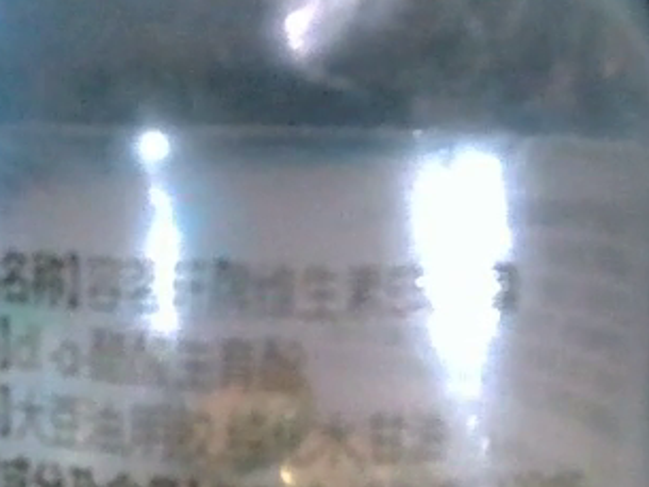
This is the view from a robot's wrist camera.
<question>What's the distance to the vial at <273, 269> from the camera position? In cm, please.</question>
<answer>~4.7 centimetres.</answer>
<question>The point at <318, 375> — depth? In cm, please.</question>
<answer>~4.7 centimetres.</answer>
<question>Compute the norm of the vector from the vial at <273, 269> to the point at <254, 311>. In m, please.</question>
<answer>~0.003 metres.</answer>
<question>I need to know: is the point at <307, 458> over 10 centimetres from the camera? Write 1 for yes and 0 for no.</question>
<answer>0</answer>
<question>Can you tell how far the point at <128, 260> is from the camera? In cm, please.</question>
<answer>~4.7 centimetres.</answer>
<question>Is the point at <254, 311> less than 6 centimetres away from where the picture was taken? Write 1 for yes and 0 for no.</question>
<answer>1</answer>
